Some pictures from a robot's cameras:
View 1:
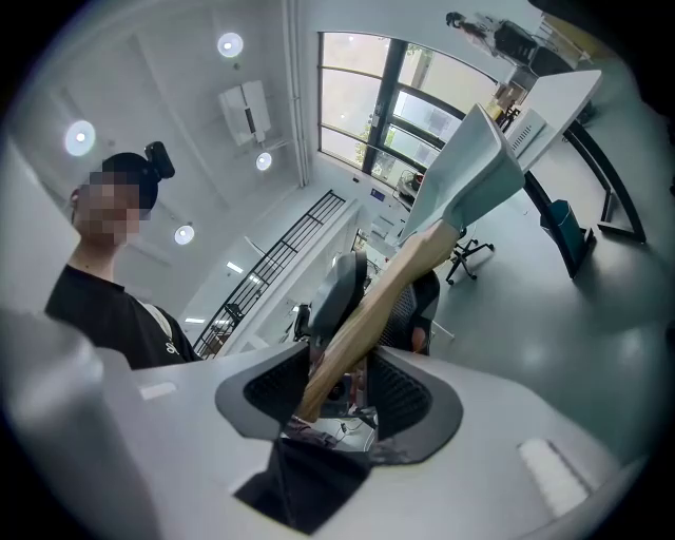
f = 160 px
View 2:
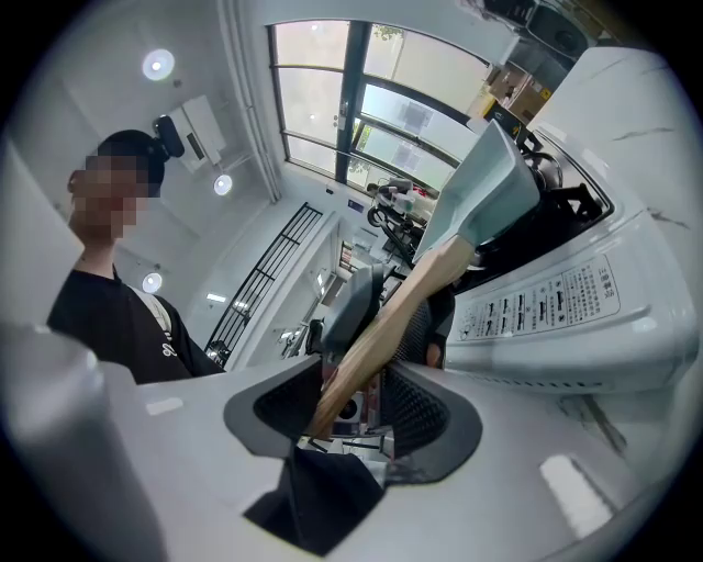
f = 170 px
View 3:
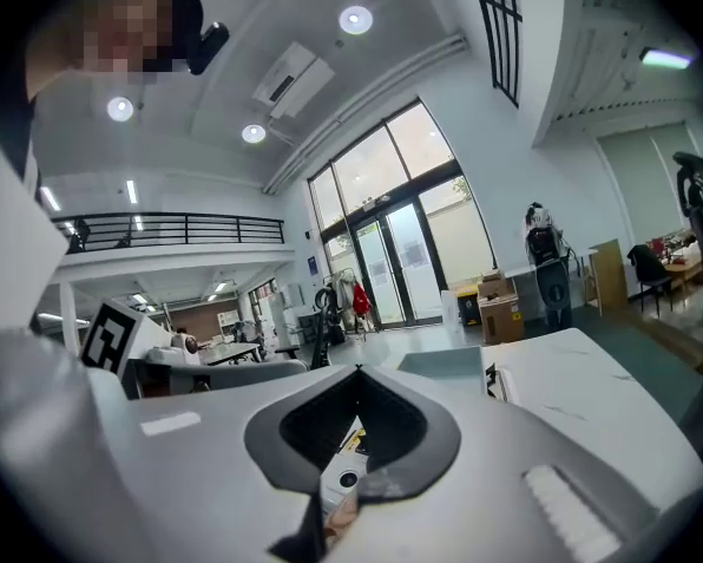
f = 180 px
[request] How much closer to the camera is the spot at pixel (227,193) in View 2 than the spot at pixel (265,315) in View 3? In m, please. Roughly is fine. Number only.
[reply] 2.0
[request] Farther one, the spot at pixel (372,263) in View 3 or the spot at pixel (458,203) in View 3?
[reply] spot at pixel (372,263) in View 3
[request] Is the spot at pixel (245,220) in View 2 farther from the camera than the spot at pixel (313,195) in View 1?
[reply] No.
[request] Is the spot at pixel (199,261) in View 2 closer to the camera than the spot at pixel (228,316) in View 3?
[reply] Yes.
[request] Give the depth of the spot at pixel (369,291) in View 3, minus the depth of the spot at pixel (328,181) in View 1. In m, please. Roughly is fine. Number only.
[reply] -1.4
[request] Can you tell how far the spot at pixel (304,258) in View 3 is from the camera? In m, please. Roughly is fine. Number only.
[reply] 4.7
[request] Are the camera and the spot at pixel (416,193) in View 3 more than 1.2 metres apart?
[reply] Yes.
